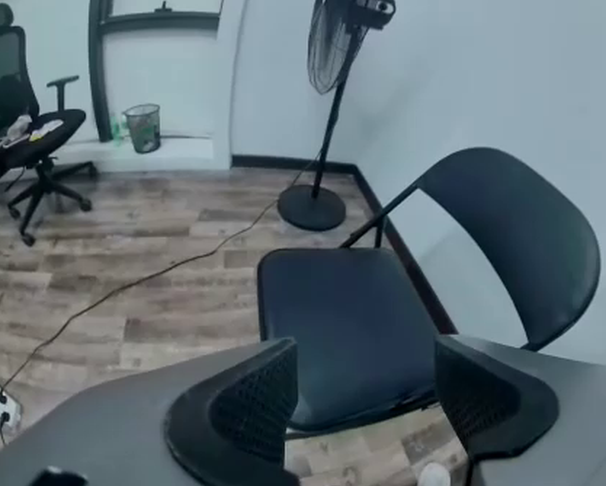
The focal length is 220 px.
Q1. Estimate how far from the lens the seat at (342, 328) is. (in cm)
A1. Roughly 42.6 cm

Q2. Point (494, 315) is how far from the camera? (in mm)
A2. Roughly 569 mm

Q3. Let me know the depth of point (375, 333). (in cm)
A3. Roughly 42.2 cm

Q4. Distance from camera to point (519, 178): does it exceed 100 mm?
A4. Yes

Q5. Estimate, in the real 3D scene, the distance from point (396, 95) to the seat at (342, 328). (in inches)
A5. Roughly 51.3 in

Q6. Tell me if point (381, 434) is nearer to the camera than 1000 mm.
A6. Yes

